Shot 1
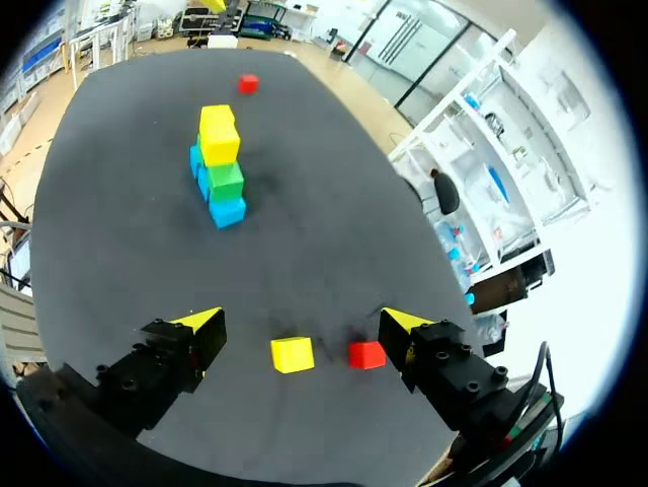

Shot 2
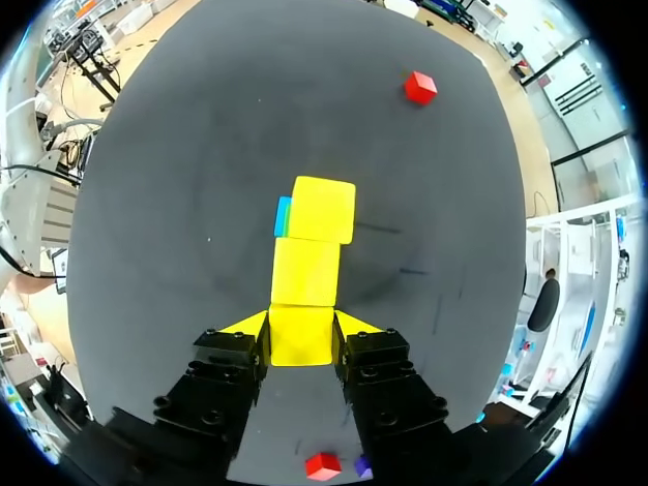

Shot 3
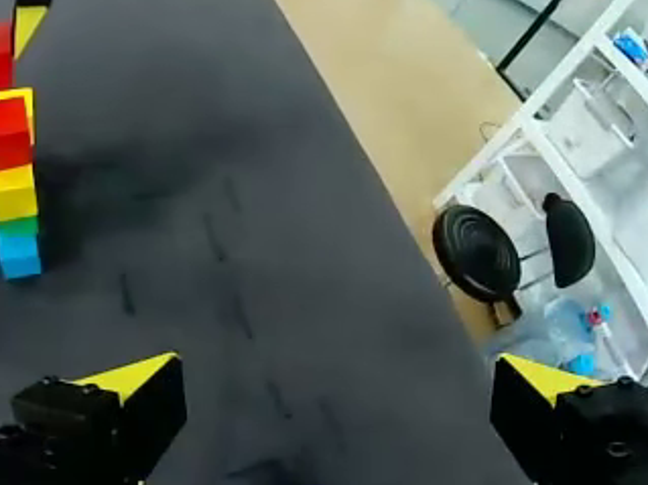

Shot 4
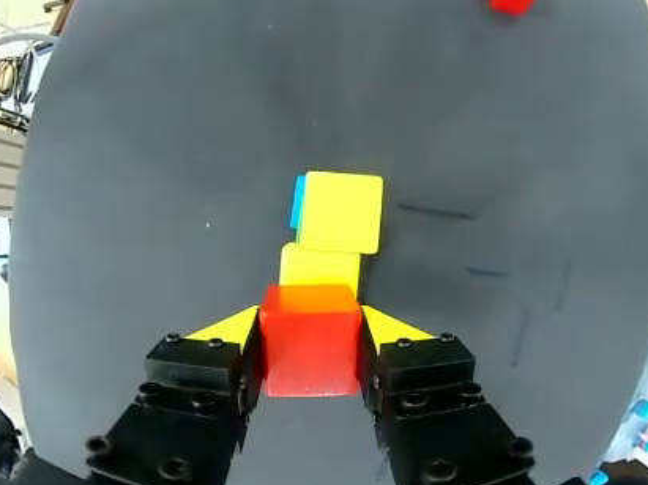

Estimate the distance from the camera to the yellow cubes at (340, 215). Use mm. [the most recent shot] ~125 mm
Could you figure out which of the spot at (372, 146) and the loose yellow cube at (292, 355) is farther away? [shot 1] the spot at (372, 146)
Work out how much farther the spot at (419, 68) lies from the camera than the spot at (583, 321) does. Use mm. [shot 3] ~1250 mm
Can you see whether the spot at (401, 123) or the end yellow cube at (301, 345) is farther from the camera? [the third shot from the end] the spot at (401, 123)
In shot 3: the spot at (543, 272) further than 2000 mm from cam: nope
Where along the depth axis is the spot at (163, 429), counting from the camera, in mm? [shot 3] ~86 mm
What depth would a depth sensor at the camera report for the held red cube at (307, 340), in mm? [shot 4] ~97 mm
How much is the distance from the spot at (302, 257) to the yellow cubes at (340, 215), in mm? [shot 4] ~21 mm
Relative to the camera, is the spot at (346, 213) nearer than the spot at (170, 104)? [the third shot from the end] yep
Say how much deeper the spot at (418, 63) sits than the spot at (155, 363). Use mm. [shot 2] ~81 mm
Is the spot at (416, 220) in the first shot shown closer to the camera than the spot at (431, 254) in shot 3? yep
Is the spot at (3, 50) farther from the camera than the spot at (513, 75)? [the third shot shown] nope
